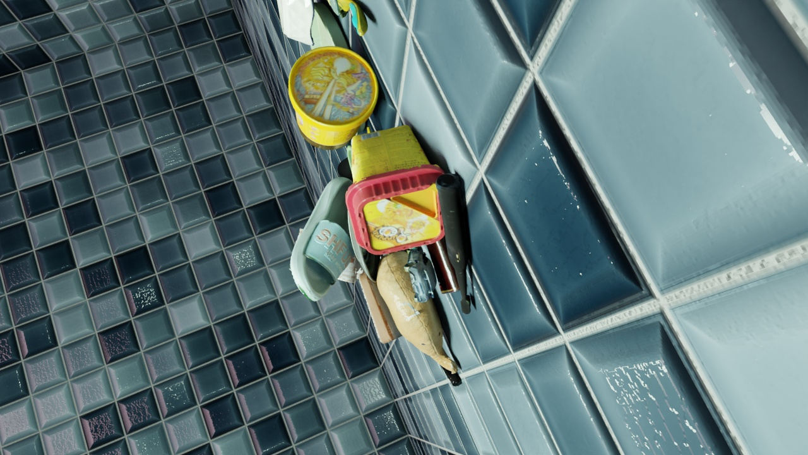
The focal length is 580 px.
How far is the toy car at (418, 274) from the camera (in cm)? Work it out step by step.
Edges: (412, 248), (429, 299)
Real span ≈ 7.5 cm
Span in the image = √((429 − 412)² + (299 − 248)²) = 54 px
Distance from the camera = focal length × real span ÷ span in the image = 580 × 7.5 ÷ 54 = 80.6 cm
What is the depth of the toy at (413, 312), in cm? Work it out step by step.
Edges: (390, 253), (450, 371)
Real span ≈ 22.0 cm
Span in the image = √((450 − 390)² + (371 − 253)²) = 132 px
Distance from the camera = focal length × real span ÷ span in the image = 580 × 22.0 ÷ 132 = 96.7 cm
